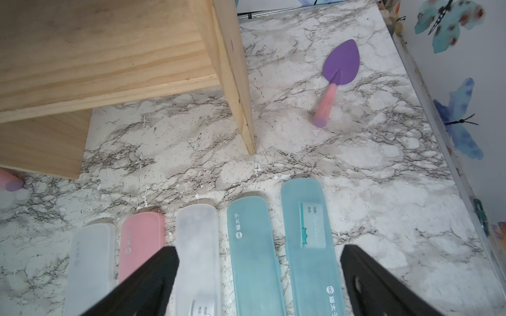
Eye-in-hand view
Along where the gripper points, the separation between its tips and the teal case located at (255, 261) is 13.1 cm.
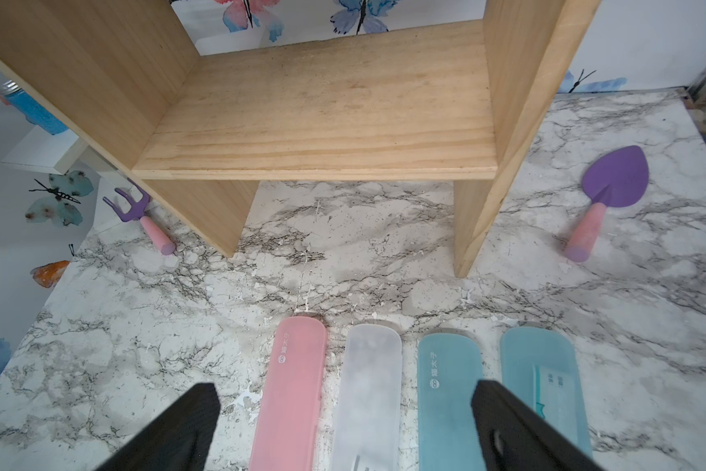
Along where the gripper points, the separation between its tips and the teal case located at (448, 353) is 18.9 cm.
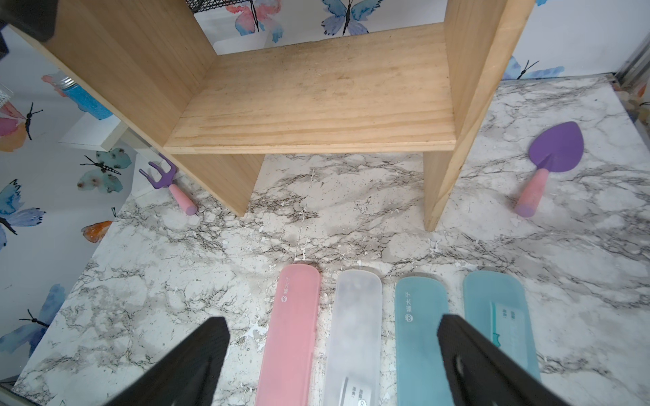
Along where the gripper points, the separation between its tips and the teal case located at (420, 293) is 19.1 cm.
